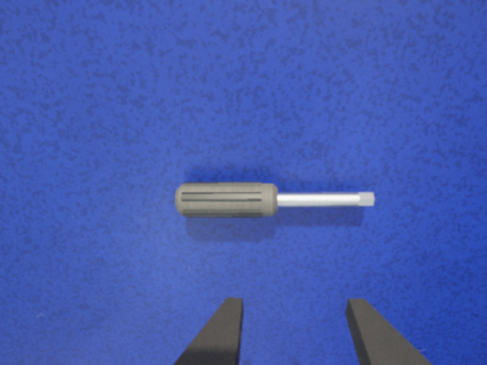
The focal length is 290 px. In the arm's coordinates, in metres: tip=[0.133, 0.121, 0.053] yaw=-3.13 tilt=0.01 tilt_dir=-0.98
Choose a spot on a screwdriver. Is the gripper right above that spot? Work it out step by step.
Screwdriver: pixel (254, 200)
Spot straight below the gripper: (282, 181)
Gap right in the picture ≈ -0.018 m
Gap up in the picture ≈ -0.003 m
Picture right, in the arm's axes = (cos(yaw), sin(yaw)) = (cos(-3.13), sin(-3.13)) = (-1.000, -0.012)
Picture up, in the arm's axes = (-sin(yaw), cos(yaw)) = (0.012, -1.000)
Move = gap right × picture right + gap up × picture up = -0.018 × (-1.000, -0.012) + (-0.003) × (0.012, -1.000) = (0.018, 0.003) m
New position = tip + move = (0.133, 0.121) + (0.018, 0.003) = (0.151, 0.124) m
Length of the move = √(0.018² + 0.003²) = 0.018 m
Lined up (within 0.02 m)? 0.018 < 0.02, so yes
